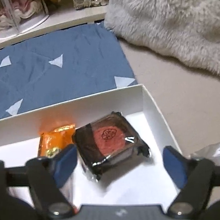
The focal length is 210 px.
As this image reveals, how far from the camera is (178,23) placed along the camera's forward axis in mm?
330

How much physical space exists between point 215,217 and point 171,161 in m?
0.063

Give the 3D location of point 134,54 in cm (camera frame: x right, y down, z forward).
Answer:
(5.2, -11.8, 42.6)

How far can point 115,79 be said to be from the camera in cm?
35.9

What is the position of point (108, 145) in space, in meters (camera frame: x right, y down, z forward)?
(-0.001, 0.041, 0.239)

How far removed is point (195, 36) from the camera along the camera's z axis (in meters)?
0.325

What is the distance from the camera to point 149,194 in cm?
22.1

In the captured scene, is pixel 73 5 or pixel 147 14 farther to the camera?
pixel 73 5

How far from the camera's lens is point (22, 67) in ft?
1.416

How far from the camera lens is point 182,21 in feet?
1.059

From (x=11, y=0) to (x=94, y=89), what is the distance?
1.289ft

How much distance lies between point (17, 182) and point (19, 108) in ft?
0.964

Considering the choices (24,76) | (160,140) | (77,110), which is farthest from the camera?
(24,76)

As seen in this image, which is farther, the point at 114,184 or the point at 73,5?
the point at 73,5

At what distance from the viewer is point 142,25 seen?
1.245 ft

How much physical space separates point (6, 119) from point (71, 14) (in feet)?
1.356

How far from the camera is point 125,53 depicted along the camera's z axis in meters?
0.431
